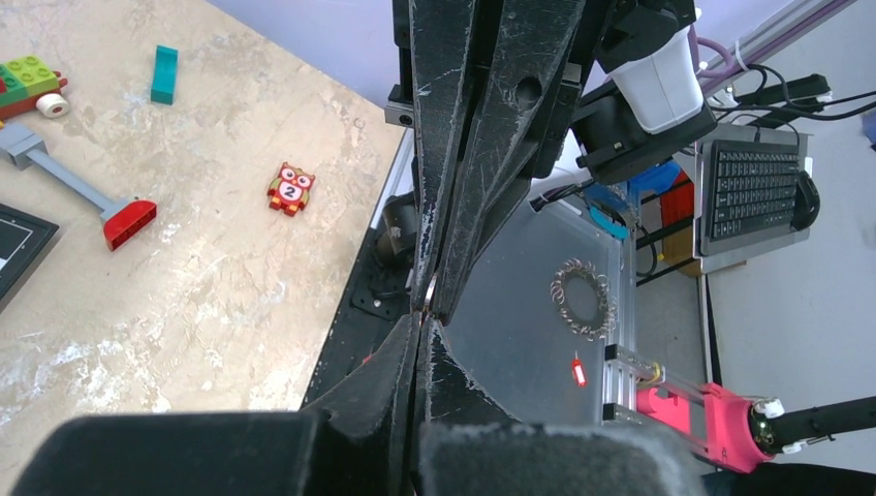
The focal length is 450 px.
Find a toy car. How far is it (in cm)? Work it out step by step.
Pixel: (31, 83)
Endpoints: (32, 56), (34, 108)
Apparent size = √((34 − 32)² + (108 − 56)²) = 52 px
True size ≈ 5.6 cm
Distance = focal length × true size / apparent size = 450 × 5.6 / 52 = 48.5 cm
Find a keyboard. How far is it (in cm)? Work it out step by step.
Pixel: (755, 167)
Endpoints: (749, 233), (755, 143)
Apparent size = √((755 − 749)² + (233 − 143)²) = 90 px
True size ≈ 12.8 cm
Distance = focal length × true size / apparent size = 450 × 12.8 / 90 = 64.0 cm
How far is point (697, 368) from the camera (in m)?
2.440
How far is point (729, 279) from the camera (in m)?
2.617
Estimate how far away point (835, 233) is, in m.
2.192
